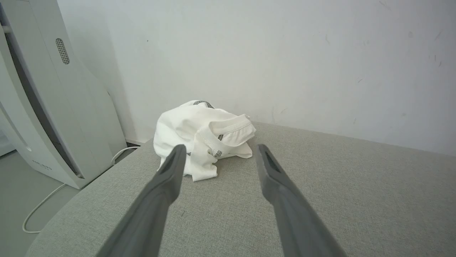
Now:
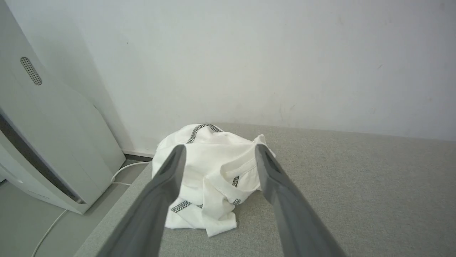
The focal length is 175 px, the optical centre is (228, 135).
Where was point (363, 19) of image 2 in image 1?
[344, 39]
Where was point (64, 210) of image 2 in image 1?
[62, 183]
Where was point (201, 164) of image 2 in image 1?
[195, 120]
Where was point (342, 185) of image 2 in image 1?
[308, 160]
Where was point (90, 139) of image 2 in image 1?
[100, 121]
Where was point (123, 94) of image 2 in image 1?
[136, 85]
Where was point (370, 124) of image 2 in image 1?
[350, 132]
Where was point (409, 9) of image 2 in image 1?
[383, 33]
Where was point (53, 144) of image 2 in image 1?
[67, 118]
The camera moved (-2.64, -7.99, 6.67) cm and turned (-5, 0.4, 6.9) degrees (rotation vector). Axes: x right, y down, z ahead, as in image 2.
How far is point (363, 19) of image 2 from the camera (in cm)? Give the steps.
In image 1: (344, 39)
Lens distortion: too large to triangulate
Estimated depth ≈ 39.5 cm
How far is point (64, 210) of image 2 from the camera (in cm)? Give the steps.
In image 1: (62, 183)
Lens distortion: too large to triangulate
Estimated depth ≈ 77.2 cm
